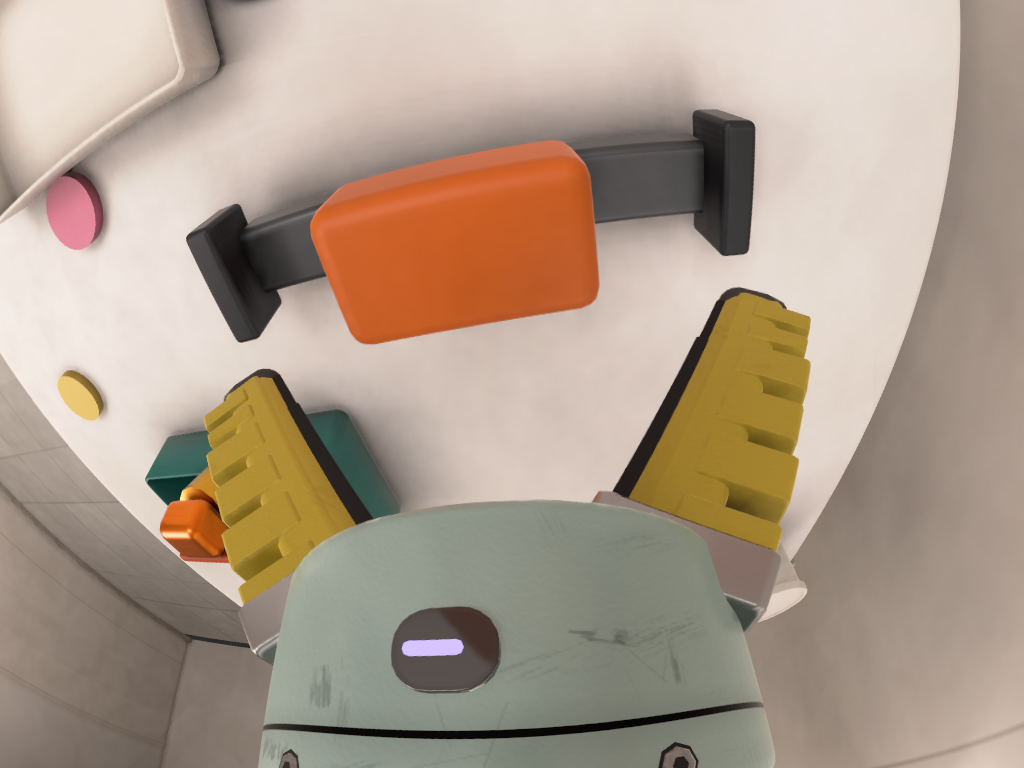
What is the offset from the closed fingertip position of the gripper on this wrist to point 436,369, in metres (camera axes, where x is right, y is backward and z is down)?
(-0.042, -0.159, -0.006)

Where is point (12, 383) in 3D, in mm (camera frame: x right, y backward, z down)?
(-2372, -1251, -2)

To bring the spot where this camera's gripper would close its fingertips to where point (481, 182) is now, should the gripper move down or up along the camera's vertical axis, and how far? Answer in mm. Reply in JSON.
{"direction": "up", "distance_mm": 56}

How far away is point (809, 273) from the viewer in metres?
0.24

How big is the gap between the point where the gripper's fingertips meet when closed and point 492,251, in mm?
44

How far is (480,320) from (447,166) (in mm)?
54

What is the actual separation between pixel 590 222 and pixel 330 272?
0.280 feet

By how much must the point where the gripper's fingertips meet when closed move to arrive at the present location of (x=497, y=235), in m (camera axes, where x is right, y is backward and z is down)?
(-0.001, -0.017, -0.043)

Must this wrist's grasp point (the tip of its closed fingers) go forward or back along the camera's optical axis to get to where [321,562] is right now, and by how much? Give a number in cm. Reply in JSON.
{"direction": "back", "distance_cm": 7.1}

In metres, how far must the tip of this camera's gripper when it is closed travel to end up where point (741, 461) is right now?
0.07

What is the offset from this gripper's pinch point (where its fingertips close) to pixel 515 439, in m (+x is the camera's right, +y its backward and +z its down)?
(0.006, -0.202, 0.041)

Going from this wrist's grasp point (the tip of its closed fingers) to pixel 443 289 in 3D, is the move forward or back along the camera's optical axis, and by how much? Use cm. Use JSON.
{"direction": "forward", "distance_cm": 2.8}

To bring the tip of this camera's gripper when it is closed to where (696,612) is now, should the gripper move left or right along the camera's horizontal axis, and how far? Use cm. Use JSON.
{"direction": "right", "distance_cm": 2.3}

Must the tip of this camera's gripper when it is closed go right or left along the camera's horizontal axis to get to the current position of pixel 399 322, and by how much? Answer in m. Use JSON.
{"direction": "left", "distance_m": 0.035}

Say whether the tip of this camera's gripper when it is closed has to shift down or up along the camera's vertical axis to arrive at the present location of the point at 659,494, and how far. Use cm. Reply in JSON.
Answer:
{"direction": "down", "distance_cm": 1.9}

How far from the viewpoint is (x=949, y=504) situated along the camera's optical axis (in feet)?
1.11

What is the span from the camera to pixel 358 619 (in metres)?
0.04

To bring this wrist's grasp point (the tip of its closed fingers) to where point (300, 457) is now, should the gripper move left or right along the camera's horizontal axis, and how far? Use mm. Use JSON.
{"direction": "left", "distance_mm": 38}

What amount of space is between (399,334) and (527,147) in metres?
0.08

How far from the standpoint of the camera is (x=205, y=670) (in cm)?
313.2
